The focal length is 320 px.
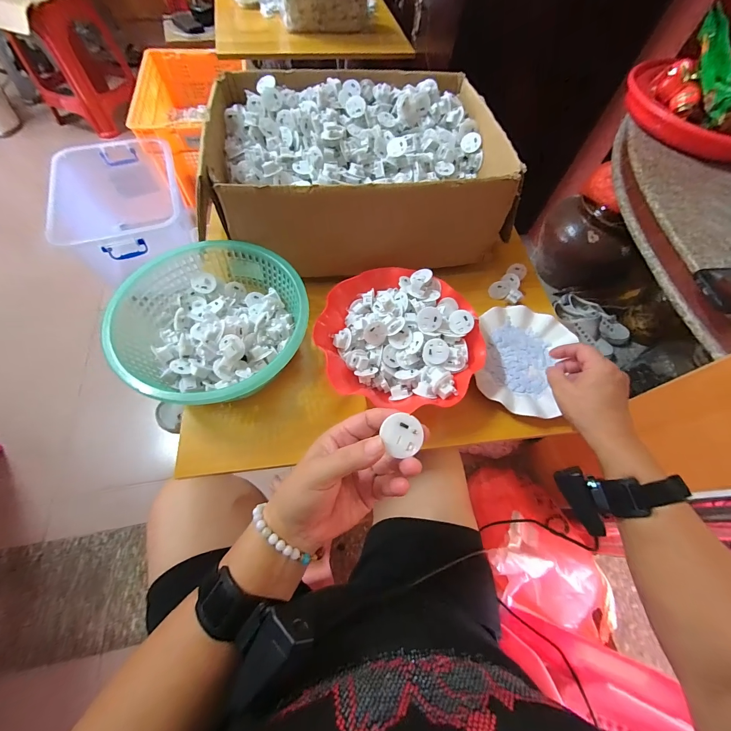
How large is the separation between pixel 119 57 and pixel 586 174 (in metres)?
1.976

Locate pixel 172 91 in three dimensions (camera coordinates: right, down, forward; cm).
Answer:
(-87.0, -123.5, 142.7)

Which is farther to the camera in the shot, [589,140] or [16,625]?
[589,140]

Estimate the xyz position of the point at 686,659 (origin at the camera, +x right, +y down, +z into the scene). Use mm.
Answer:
(261, 238, 257)

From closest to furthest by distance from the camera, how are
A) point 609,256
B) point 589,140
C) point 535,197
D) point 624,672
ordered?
point 624,672 < point 609,256 < point 589,140 < point 535,197

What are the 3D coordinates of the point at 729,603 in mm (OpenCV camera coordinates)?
(294, 192, 255)

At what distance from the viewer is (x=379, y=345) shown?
44.4 cm

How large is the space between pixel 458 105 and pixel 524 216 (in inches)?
39.81

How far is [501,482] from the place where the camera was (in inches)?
31.82

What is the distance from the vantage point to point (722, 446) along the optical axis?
0.503 meters

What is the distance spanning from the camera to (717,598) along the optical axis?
260 mm

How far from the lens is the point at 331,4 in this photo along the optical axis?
952mm

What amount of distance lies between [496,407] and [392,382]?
0.151 metres

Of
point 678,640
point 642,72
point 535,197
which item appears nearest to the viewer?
point 678,640

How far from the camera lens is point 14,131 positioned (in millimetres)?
1498

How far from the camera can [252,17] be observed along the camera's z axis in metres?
1.053

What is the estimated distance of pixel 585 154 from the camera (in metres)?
1.078

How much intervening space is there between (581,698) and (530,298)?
0.599 meters

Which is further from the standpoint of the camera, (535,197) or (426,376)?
(535,197)

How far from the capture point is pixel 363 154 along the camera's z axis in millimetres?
532

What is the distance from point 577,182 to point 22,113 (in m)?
2.492

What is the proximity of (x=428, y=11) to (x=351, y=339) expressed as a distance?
3.582 ft

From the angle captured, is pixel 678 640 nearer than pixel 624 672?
Yes
